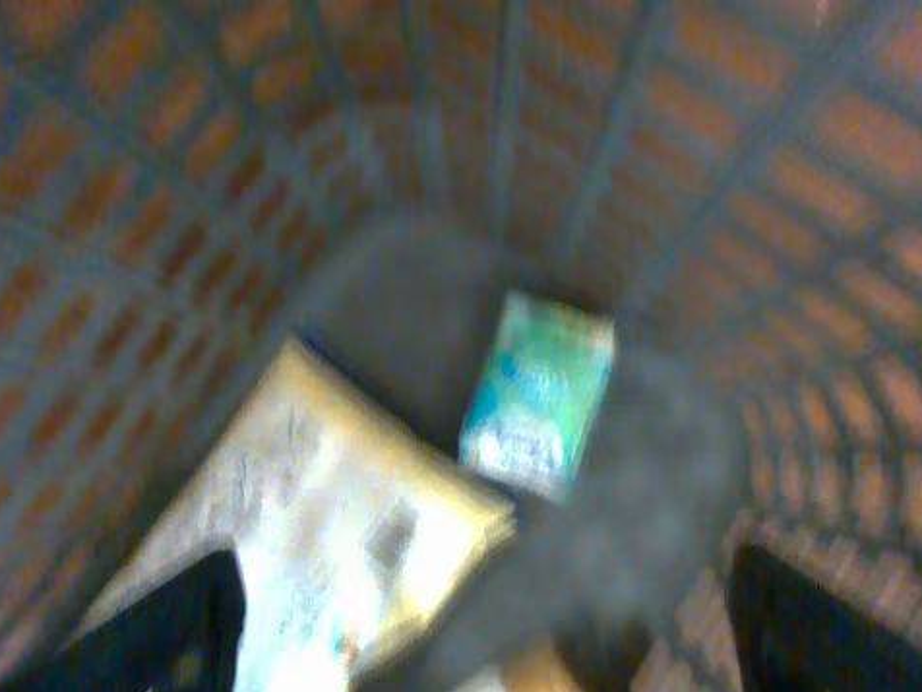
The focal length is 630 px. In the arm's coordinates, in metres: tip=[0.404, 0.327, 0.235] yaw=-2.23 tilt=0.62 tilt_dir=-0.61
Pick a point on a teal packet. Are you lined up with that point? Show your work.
Teal packet: at (551, 357)
Where the gripper would land if lowered vertically: (503, 491)
Offset right in the image ≈ 0.022 m
Offset up in the image ≈ 0.063 m
Image right, in the arm's axes = (cos(yaw), sin(yaw)) = (cos(-2.23), sin(-2.23)) = (-0.612, -0.790)
Image up, in the arm's axes = (-sin(yaw), cos(yaw)) = (0.790, -0.612)
Move = offset right × image right + offset up × image up = 0.022 × (-0.612, -0.790) + 0.063 × (0.790, -0.612) = (0.036, -0.056) m
Goal = tip + move = (0.404, 0.327) + (0.036, -0.056) = (0.440, 0.271) m
Distance to move = √(0.036² + (-0.056)²) = 0.067 m
Lined up (within 0.02 m)? 0.067 ≥ 0.02, so no
